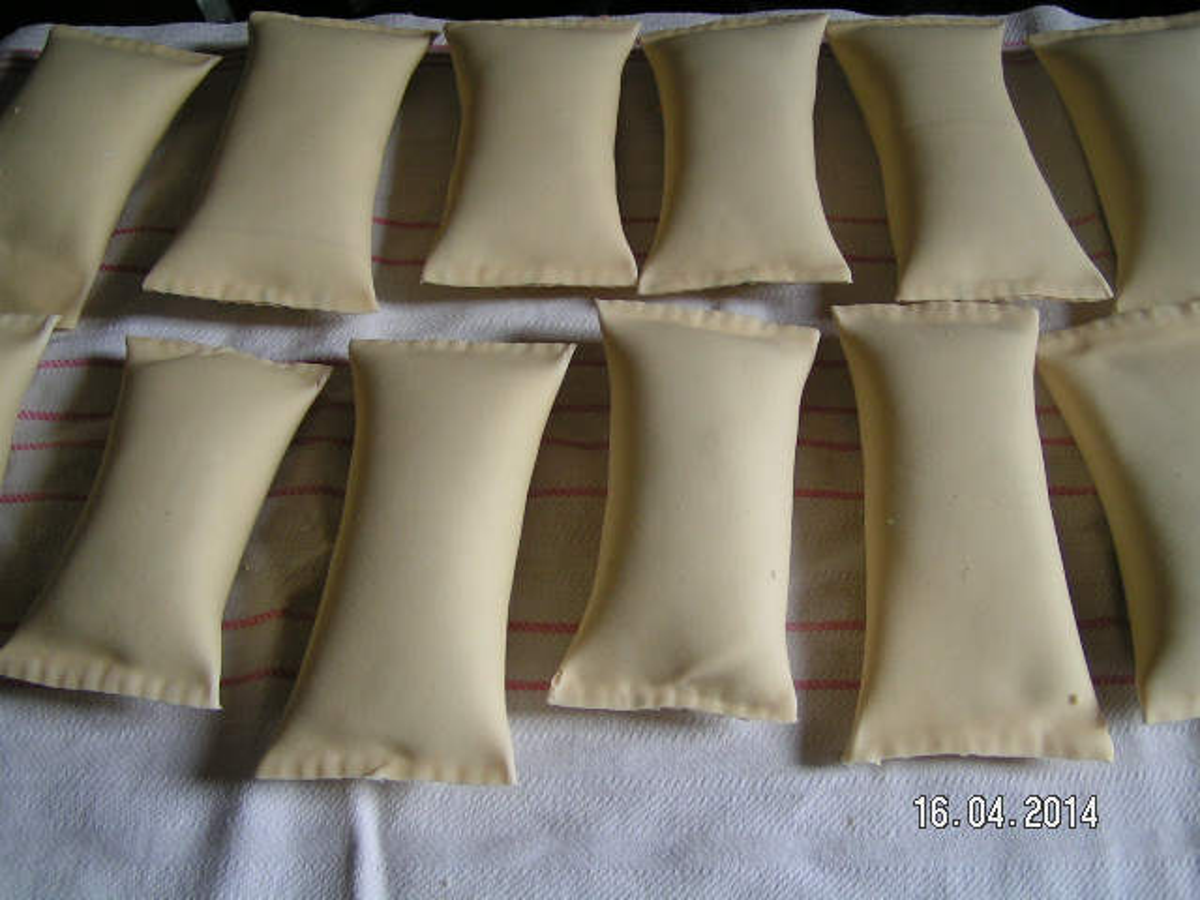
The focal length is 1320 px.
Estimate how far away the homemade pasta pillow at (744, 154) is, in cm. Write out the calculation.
Edge pixels: (744, 18), (744, 285)
True size ≈ 11.4 cm
Size in the image = 285 − 18 = 267 px
Depth = focal length × true size ÷ size in the image = 1320 × 11.4 ÷ 267 = 56.4 cm
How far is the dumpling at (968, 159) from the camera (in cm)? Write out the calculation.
Edge pixels: (932, 17), (1007, 300)
True size ≈ 12.5 cm
Size in the image = √((1007 − 932)² + (300 − 17)²) = 293 px
Depth = focal length × true size ÷ size in the image = 1320 × 12.5 ÷ 293 = 56.3 cm
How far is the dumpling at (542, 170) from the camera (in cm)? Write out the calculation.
Edge pixels: (529, 20), (529, 286)
True size ≈ 11.4 cm
Size in the image = 286 − 20 = 266 px
Depth = focal length × true size ÷ size in the image = 1320 × 11.4 ÷ 266 = 56.6 cm
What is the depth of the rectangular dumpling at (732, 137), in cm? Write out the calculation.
Edge pixels: (744, 17), (744, 284)
True size ≈ 11.4 cm
Size in the image = 284 − 17 = 267 px
Depth = focal length × true size ÷ size in the image = 1320 × 11.4 ÷ 267 = 56.4 cm
